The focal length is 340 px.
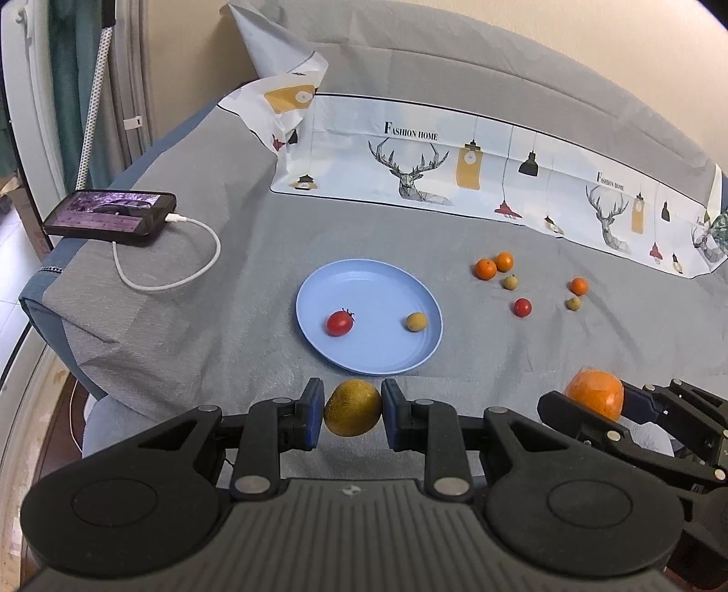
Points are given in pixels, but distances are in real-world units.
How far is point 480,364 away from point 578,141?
27.38 inches

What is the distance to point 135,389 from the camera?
244mm

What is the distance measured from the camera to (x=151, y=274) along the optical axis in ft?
0.878

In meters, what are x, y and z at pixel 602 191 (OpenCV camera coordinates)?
(0.697, -0.320, 0.728)

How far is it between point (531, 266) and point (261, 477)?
26.17 inches

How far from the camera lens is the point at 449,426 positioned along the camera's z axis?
0.287 feet

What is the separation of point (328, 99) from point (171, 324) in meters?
0.607

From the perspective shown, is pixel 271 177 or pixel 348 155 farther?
pixel 348 155

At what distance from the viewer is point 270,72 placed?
1.887ft

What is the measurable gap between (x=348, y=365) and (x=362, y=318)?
0.254ft

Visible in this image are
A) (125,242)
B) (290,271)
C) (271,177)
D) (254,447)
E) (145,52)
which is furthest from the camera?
(145,52)

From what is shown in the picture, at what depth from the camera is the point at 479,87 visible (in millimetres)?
623

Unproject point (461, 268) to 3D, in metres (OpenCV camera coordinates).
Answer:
(0.185, -0.062, 0.567)

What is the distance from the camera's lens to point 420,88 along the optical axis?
0.636 m

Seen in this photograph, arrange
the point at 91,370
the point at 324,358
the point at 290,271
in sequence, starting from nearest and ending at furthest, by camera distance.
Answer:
1. the point at 91,370
2. the point at 324,358
3. the point at 290,271

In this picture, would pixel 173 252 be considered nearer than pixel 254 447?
No

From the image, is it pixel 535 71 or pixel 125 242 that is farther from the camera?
pixel 535 71

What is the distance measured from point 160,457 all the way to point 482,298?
528 mm

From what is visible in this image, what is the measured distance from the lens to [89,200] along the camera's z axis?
28.0 centimetres

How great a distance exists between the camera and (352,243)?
56.9 cm

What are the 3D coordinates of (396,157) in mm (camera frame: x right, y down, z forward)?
(95, -343, 735)

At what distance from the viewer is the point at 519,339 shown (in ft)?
1.553

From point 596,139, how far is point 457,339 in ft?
2.407
